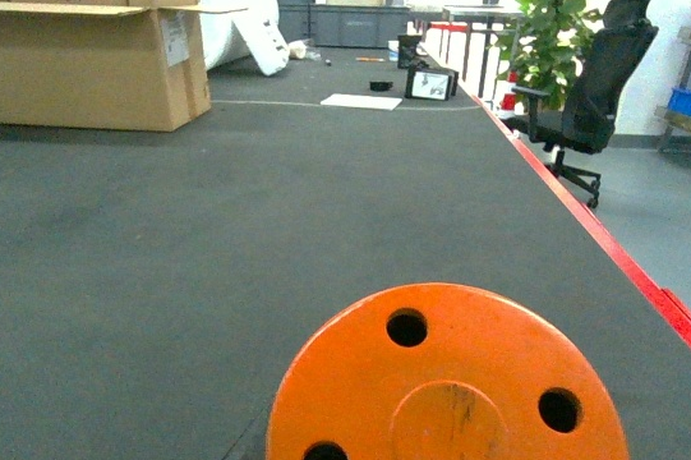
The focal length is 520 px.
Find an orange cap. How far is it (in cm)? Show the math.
Pixel: (450, 436)
Endpoints: (268, 433), (622, 433)
Size in the image = 622 - 268 = 354 px
Physical size: about 4.5 cm
Distance = focal length * physical size / size in the image = 520 * 4.5 / 354 = 6.6 cm
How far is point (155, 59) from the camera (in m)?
1.07
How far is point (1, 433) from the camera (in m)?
0.38
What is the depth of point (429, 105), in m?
1.48
